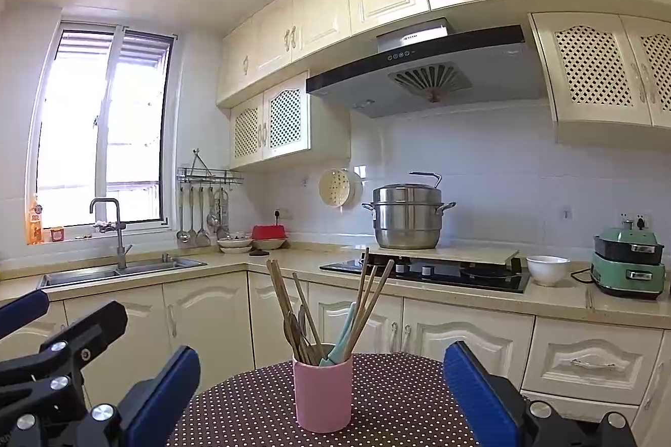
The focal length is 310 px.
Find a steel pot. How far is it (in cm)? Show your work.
Location: (409, 211)
Edge pixels: (374, 232), (441, 201)
Apparent span = sqrt((441 - 374)^2 + (232 - 201)^2) = 74 px
Real span ≈ 27.9 cm
Depth = focal length * real span / apparent span = 310 * 27.9 / 74 = 116.9 cm
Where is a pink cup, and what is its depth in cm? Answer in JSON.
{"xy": [321, 387], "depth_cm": 36.5}
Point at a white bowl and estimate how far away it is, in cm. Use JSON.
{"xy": [546, 271], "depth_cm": 74.0}
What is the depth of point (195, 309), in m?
1.24
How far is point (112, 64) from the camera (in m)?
1.28
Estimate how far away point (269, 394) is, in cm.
47.5
